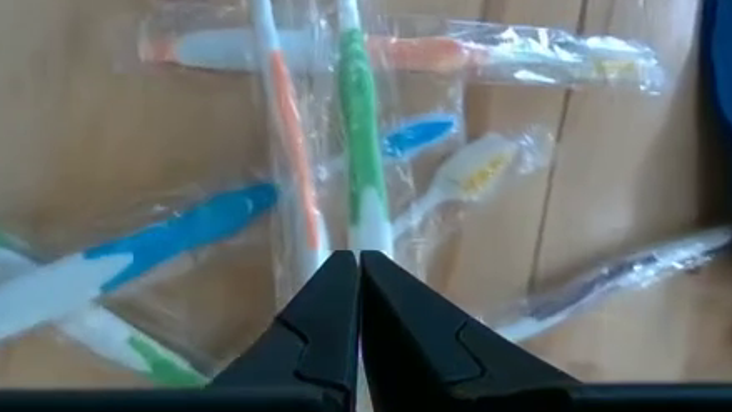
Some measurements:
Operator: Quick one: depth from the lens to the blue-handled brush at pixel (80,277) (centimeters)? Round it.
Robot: Estimated at 15 centimeters.
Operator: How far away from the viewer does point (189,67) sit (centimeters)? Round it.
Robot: It's about 16 centimeters away.
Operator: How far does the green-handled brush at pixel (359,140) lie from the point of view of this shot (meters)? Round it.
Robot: Roughly 0.18 meters from the viewpoint.
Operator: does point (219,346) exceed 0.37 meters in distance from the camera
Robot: no
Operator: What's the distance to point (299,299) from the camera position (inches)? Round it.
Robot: The depth is 3 inches.
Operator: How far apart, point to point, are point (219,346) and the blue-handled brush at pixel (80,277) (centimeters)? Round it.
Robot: It's about 5 centimeters.
